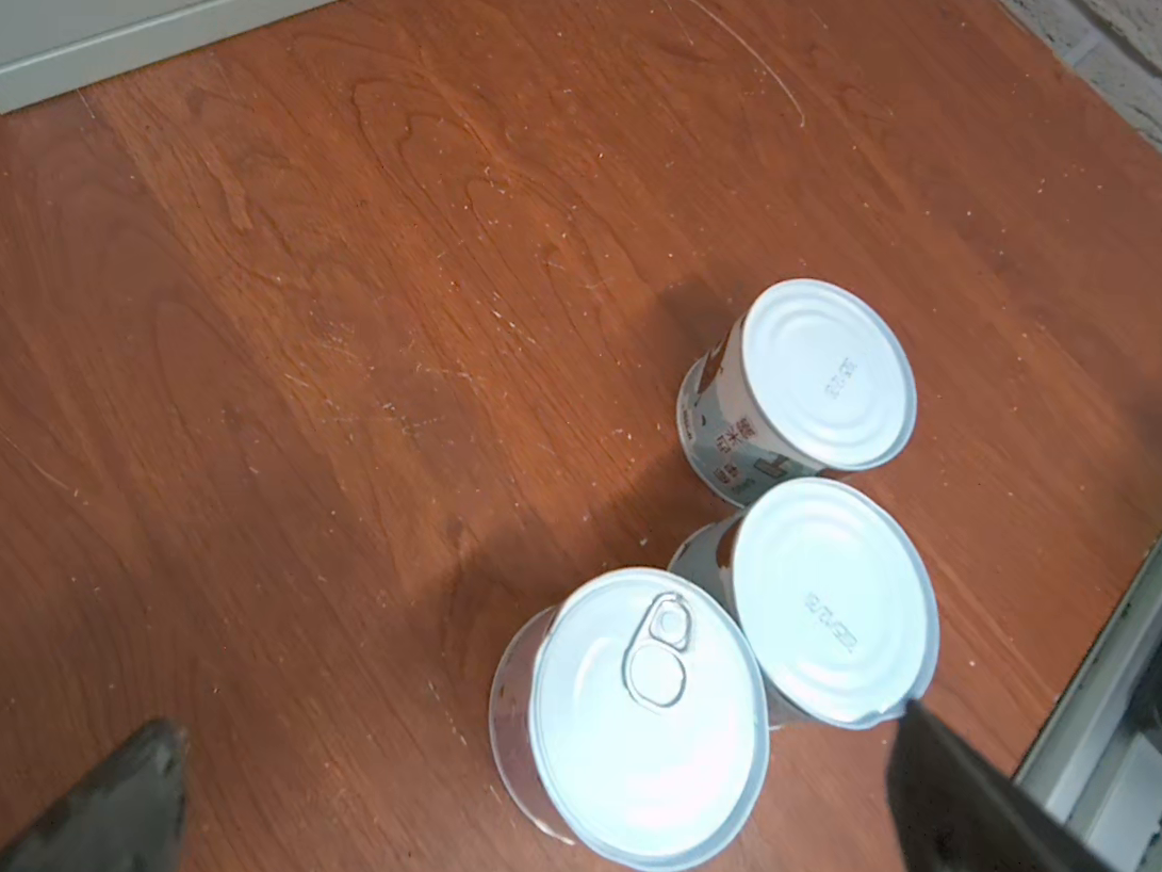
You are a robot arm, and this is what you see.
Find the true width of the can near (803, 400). 9.5 cm.
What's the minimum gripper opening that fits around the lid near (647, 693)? 7.2 cm.
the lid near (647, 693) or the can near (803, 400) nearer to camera The lid.
